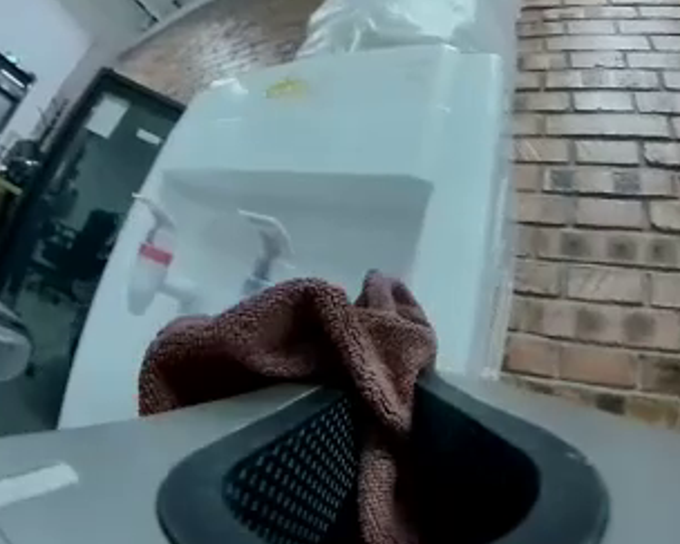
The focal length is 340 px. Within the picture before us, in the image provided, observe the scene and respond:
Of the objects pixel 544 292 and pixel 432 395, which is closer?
pixel 432 395

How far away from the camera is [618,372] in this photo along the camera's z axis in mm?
384

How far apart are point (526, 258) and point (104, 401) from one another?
1.864 feet

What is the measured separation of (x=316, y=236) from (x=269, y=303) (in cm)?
12.2

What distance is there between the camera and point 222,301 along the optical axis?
0.24 metres

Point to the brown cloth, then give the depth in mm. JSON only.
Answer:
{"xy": [305, 327], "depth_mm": 102}

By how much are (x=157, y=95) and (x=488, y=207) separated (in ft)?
2.89

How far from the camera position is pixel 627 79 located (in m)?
0.45

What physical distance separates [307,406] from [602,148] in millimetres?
647

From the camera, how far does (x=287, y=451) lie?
0.07 metres

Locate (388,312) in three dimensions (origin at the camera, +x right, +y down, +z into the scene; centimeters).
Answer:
(1.5, 1.3, 10.5)

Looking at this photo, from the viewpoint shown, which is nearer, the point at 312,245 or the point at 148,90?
the point at 312,245

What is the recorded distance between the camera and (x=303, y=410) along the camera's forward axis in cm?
8.4

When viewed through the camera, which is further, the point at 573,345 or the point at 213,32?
the point at 213,32

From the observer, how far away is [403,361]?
0.334ft

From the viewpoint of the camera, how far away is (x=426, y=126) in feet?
0.53

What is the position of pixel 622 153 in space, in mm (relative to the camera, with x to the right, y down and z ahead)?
(491, -190, 439)

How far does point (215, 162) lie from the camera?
9.31 inches
